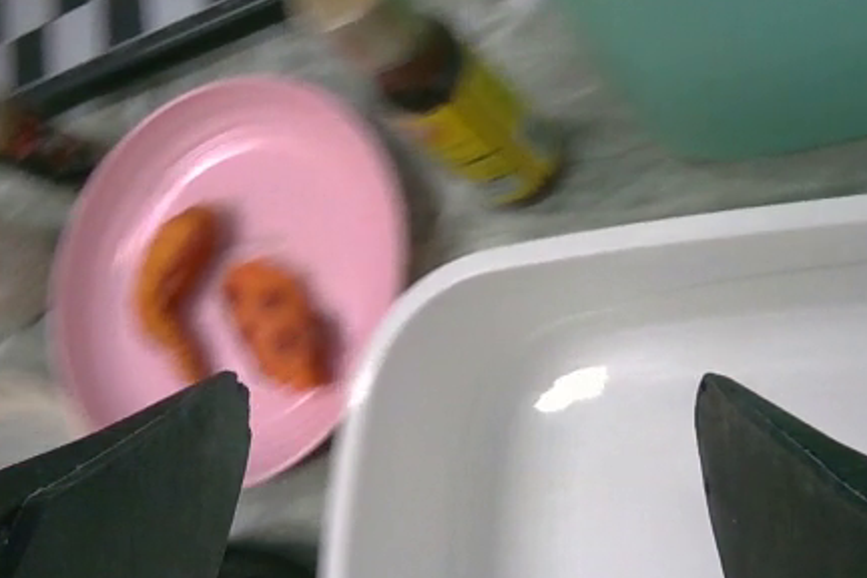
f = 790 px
Is the pink plate at [267, 149]'s pixel x-coordinate less than half the image width? yes
Relative to the pink plate at [267, 149], is steering to the right a move away from or toward it? away from
Is the orange nugget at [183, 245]'s pixel x-coordinate greater than half the image width? no
